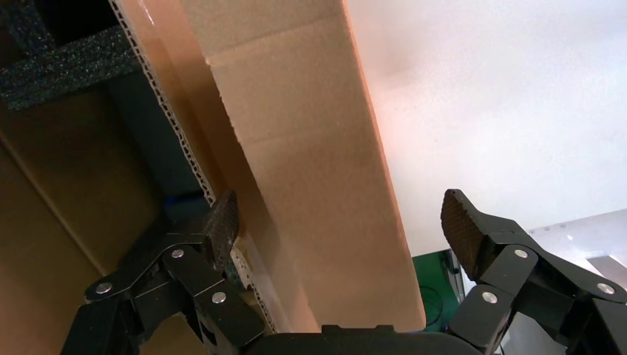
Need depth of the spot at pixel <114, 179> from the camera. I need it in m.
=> 0.444
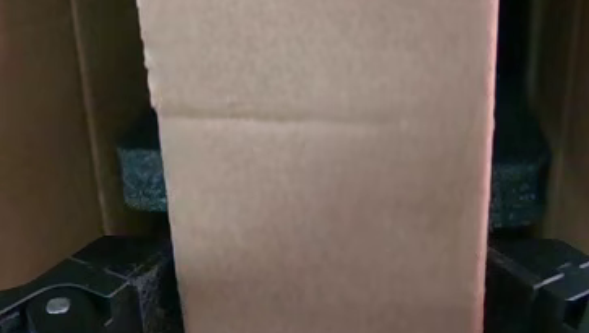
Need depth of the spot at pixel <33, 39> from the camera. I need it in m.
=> 0.376
